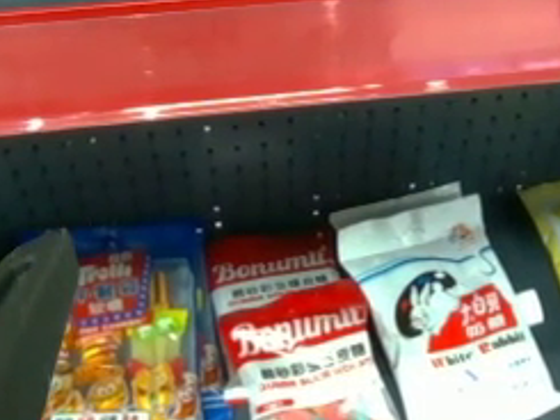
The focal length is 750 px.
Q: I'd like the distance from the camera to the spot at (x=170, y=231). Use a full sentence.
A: From the viewpoint of this photo, the spot at (x=170, y=231) is 704mm away.
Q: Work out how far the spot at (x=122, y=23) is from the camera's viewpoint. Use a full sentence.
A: In camera coordinates, the spot at (x=122, y=23) has a depth of 258mm.
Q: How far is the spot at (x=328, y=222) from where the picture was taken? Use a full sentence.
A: The camera is separated from the spot at (x=328, y=222) by 757mm.
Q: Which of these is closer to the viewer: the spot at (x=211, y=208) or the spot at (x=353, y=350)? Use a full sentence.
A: Of the spot at (x=211, y=208) and the spot at (x=353, y=350), the one in front from the camera's view is the spot at (x=353, y=350).
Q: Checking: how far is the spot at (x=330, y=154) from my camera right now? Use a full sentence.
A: The spot at (x=330, y=154) is at a depth of 713mm.
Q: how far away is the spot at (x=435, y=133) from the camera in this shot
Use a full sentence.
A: The camera's distance to the spot at (x=435, y=133) comes out to 718mm.
